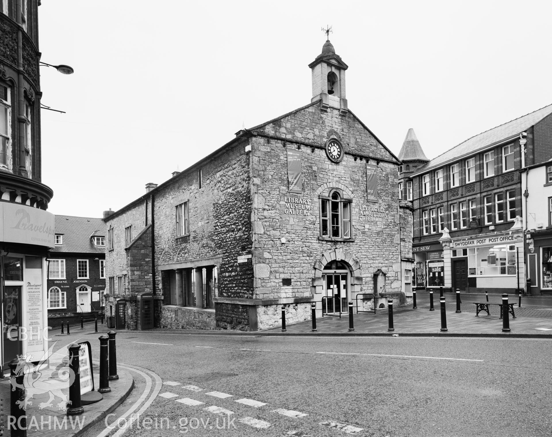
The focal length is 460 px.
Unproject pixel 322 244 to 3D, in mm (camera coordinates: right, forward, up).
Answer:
(2086, 20672, -1149)

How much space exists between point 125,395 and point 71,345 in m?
1.39

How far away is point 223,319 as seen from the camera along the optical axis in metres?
20.8

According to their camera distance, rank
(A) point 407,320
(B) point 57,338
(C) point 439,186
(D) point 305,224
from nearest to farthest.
(A) point 407,320 < (D) point 305,224 < (B) point 57,338 < (C) point 439,186

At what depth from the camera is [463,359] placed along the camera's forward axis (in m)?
9.05

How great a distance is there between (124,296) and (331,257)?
1712 centimetres

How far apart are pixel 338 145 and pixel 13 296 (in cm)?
1544

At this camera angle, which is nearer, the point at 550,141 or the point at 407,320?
the point at 407,320

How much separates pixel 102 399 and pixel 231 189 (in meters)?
14.0

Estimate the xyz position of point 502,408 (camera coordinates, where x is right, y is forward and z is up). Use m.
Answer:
(2.85, 5.82, -2.39)

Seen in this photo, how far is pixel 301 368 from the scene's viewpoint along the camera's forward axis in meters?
9.13

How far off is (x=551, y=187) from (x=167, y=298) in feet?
82.5

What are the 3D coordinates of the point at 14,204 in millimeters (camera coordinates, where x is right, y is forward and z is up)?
(-5435, 9625, 296)

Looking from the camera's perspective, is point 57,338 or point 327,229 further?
point 57,338

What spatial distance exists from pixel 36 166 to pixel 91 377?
647 centimetres

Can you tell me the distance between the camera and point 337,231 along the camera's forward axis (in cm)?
2155

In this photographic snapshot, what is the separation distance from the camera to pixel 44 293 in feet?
35.9

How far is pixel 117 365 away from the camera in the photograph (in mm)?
11297

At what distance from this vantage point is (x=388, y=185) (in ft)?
77.7

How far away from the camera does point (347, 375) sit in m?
8.20

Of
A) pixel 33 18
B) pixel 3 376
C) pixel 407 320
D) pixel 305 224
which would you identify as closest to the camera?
pixel 3 376

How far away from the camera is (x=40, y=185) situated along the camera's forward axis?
1059 cm

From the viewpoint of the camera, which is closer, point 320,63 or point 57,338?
point 320,63
